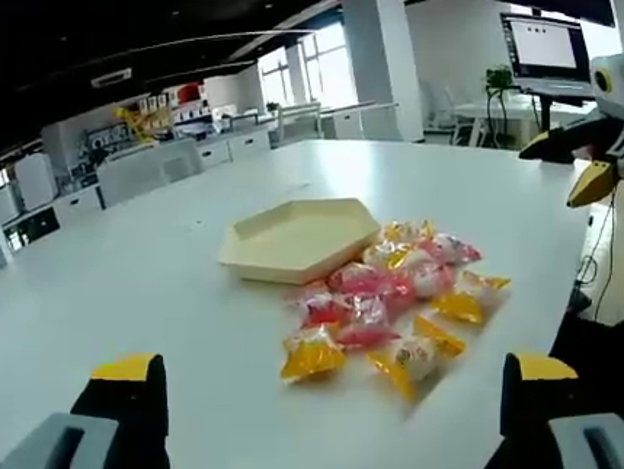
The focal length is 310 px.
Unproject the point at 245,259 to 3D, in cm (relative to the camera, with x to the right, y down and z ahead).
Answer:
(-8.8, 3.4, 39.8)

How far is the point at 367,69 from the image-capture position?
3.829 metres

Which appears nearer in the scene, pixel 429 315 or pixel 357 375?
pixel 357 375

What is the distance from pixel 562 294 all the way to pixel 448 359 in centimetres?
13.4

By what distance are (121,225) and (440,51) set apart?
485.6cm

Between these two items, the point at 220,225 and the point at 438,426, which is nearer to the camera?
the point at 438,426

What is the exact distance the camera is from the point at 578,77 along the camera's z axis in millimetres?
598

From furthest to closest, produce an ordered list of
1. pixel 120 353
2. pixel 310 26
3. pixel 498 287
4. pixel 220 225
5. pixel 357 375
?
pixel 310 26 > pixel 220 225 > pixel 120 353 > pixel 498 287 > pixel 357 375

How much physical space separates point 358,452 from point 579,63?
114.5 cm

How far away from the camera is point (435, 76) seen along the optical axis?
4.064 meters

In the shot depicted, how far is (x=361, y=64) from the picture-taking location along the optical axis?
3.882 m

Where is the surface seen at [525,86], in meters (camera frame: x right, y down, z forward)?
(0.597, -0.403, 0.631)

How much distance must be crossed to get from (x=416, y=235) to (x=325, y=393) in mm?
227

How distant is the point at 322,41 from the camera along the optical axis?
4695mm

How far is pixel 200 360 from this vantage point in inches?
9.75

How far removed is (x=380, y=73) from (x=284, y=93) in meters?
2.260

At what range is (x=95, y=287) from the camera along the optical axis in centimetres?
40.3

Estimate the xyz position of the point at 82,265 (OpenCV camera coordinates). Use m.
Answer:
(-0.469, 0.076, 0.495)

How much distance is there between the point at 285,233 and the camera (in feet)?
1.484

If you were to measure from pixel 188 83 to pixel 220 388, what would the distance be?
6.707 meters

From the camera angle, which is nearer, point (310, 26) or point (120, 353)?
point (120, 353)

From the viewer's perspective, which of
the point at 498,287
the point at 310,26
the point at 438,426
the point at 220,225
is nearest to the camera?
the point at 438,426

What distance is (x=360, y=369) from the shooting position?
0.213 m
